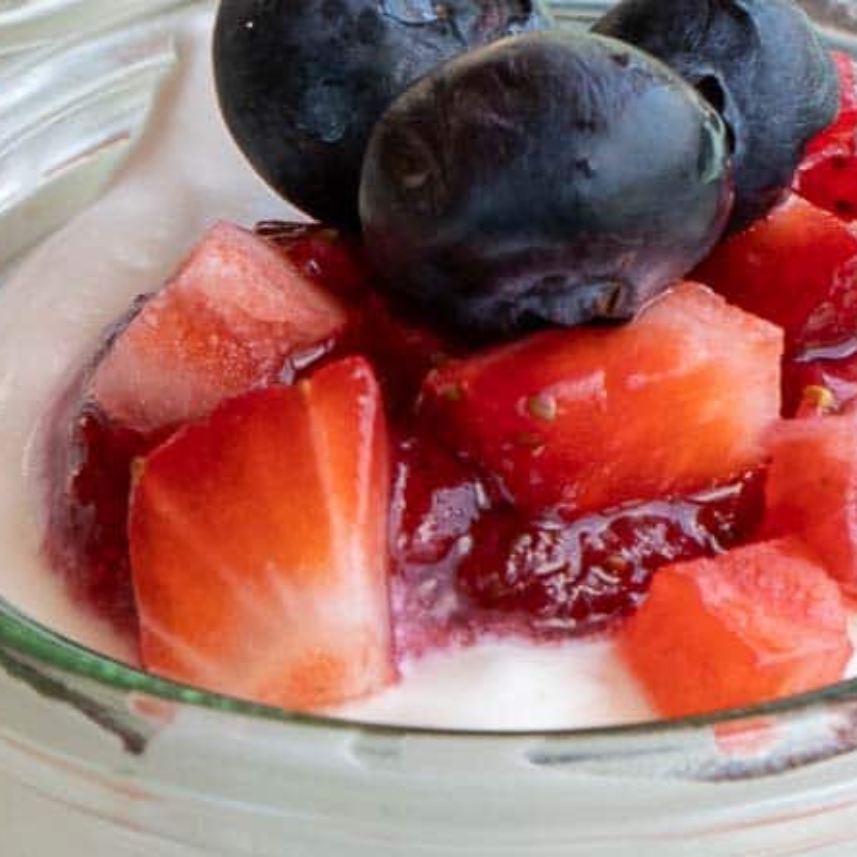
distance from camera to the jar lip near (846, 717)? Roughly is fine.
282 millimeters
Give me the range from the camera to the blueberry near (542, 181). Roughly is fine.
287 millimeters
For a two-finger grasp, how wide is the blueberry near (542, 181)? Roughly is fine.
17 millimeters
camera to the diced red strawberry near (617, 403) distance pls
Roughly is fine.
291 millimeters
